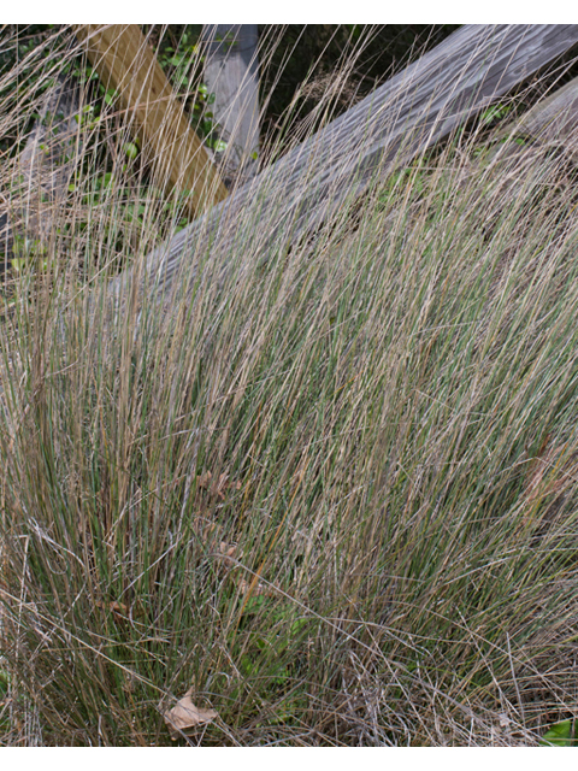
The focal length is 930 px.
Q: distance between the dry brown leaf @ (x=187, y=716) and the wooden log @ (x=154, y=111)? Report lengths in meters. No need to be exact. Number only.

1.4

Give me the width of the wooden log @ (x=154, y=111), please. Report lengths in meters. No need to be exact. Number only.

0.1

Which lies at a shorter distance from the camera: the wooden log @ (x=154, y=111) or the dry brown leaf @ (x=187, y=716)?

dry brown leaf

